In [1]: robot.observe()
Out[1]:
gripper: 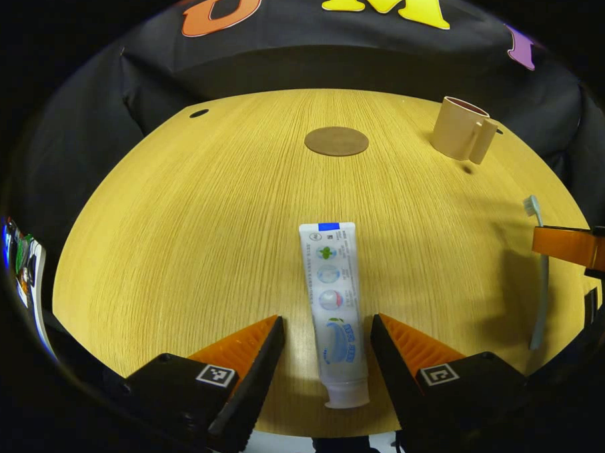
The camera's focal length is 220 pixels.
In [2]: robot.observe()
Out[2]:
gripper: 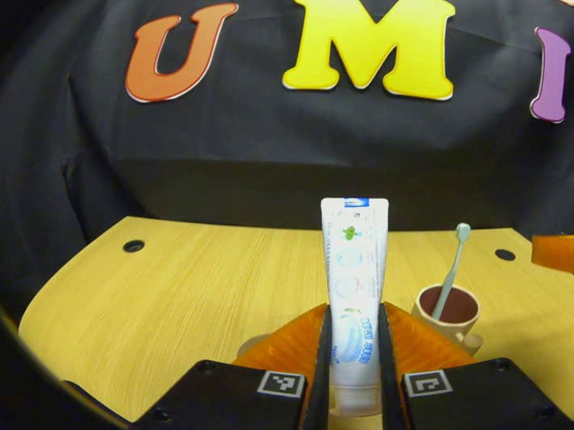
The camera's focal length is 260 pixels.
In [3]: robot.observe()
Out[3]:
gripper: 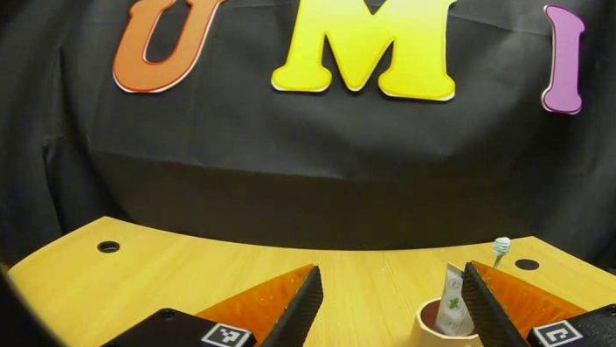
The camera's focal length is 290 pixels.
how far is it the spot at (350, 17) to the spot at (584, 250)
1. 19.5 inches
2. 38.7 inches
2.
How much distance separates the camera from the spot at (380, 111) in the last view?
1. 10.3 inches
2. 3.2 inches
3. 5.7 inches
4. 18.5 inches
4.
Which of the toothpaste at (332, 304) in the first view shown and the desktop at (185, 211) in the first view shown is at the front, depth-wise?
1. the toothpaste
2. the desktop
1.
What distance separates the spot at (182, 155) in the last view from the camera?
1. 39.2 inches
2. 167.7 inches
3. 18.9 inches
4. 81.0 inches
3.
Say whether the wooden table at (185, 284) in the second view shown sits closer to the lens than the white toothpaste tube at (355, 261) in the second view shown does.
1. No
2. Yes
1.
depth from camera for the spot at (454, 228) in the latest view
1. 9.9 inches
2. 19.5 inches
2.
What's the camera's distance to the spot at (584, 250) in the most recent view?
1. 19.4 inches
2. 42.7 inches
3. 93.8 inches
1.
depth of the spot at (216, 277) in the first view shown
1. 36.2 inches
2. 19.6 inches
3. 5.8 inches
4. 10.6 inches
3.
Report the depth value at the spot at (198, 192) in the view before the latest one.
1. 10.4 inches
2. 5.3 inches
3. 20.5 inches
3.
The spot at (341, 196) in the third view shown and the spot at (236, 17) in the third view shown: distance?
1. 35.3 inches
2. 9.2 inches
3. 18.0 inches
3.
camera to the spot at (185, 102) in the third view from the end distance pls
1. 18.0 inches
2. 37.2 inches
1.
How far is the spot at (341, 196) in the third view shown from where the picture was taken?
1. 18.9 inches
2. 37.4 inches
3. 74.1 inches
1.
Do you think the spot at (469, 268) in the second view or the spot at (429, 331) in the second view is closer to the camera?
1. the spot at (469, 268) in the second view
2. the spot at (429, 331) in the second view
2.
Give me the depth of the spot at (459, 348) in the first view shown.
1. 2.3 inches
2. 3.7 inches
2.
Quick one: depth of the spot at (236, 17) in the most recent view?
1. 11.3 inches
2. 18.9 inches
2.
